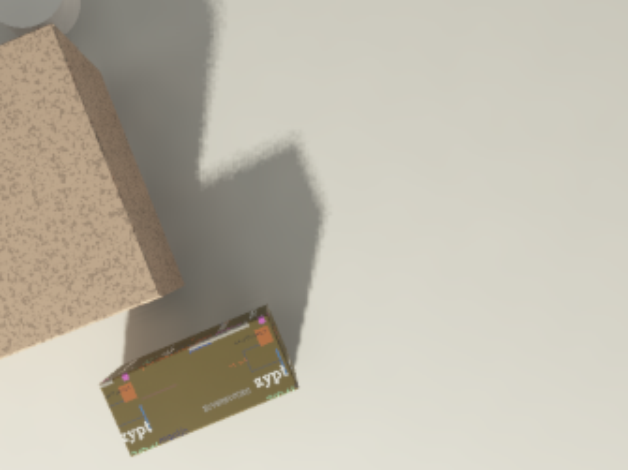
- For point (537, 62) and the box at (199, 381), which is farther from the camera?
- Point (537, 62)
- Could you estimate how far point (160, 394) is from the camera?
- 0.252 m
- Estimate how far the box at (199, 381) lies from point (122, 73) in the physical scene.
- 0.161 m
- Checking: how far is point (229, 60) from my camera right now?
- 0.301 m
